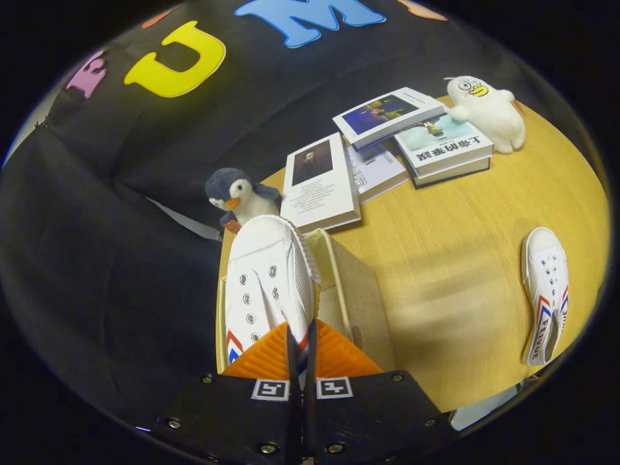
- I'd like the distance from the camera to point (312, 144). In m, please. No need to be exact. Number only.
= 0.52
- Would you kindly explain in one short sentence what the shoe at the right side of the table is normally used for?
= It is normally worn on a foot to protect it while walking.
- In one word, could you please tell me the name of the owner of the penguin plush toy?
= Unknown
- Which is further off, the open storage box seen at (357, 303) or the thick book seen at (443, 150)?
= thick book
- What depth would a depth sensor at the camera report for point (393, 378) in m? No need to be exact. Number only.
= 0.06
- Estimate the camera's range to point (393, 150). In m, please. No need to be exact. Number only.
= 0.40
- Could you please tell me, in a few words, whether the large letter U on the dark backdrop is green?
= No, it is yellow.
